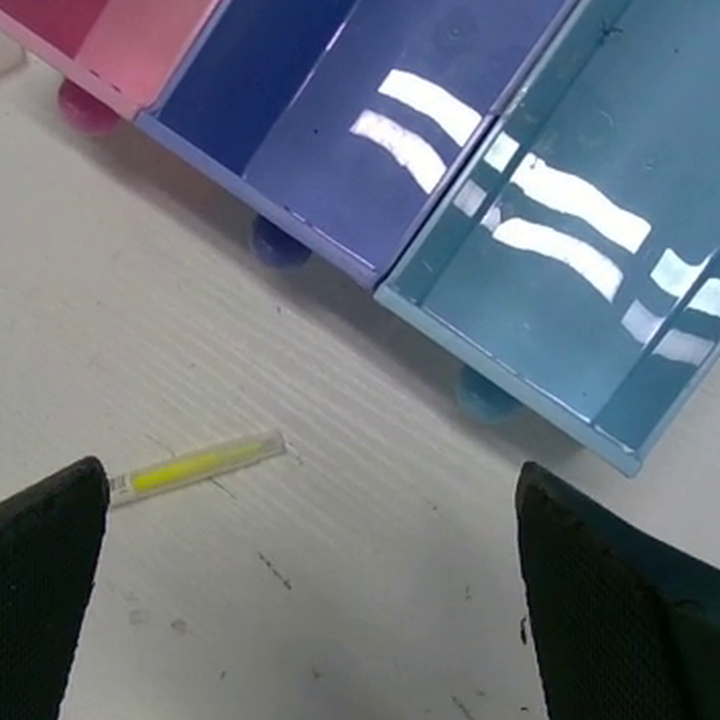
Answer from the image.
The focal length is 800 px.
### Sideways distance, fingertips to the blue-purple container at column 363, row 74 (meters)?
Close to 0.012 m to the right.

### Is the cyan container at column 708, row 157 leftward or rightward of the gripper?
Pretty sure it's right.

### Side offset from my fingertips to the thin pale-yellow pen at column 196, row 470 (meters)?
0.045 m to the left, approximately.

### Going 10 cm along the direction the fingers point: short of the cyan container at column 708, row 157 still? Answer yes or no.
yes

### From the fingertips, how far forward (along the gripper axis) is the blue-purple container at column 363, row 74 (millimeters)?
163 mm in the pointing direction.

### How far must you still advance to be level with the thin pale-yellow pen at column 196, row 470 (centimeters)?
7.1 cm forward.

